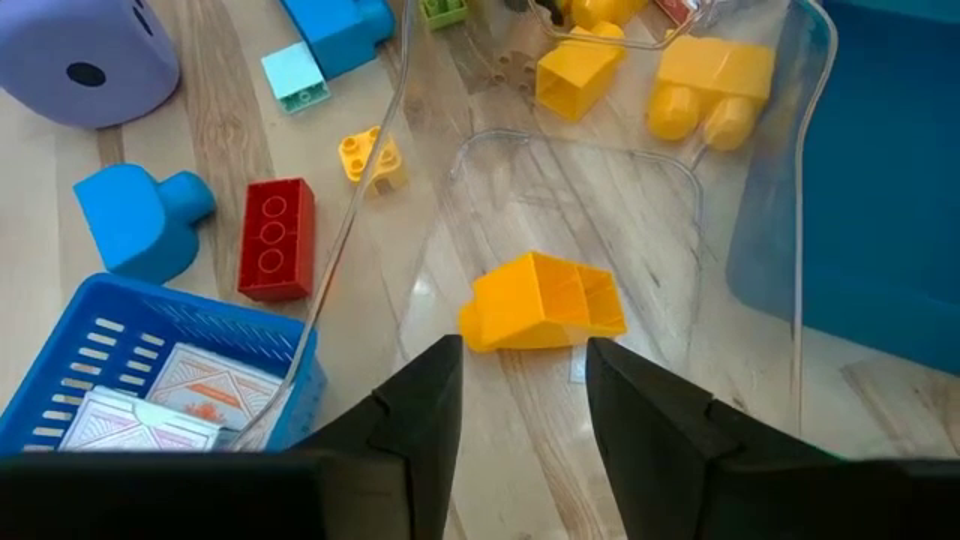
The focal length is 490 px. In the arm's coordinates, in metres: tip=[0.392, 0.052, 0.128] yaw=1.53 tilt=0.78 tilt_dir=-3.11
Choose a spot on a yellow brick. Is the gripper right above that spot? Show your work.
Yellow brick: pixel (543, 305)
Where the gripper would land: (522, 428)
Gap right in the picture ≈ 0.009 m
Gap up in the picture ≈ 0.041 m
Picture right, in the arm's axes = (cos(yaw), sin(yaw)) = (cos(1.53), sin(1.53)) = (0.041, 0.999)
Picture up, in the arm's axes = (-sin(yaw), cos(yaw)) = (-0.999, 0.041)
Move = gap right × picture right + gap up × picture up = 0.009 × (0.041, 0.999) + 0.041 × (-0.999, 0.041) = (-0.041, 0.011) m
Target = tip + move = (0.392, 0.052) + (-0.041, 0.011) = (0.351, 0.063) m
Length of the move = √((-0.041)² + 0.011²) = 0.042 m
Lined up (within 0.02 m)? 0.042 ≥ 0.02, so no
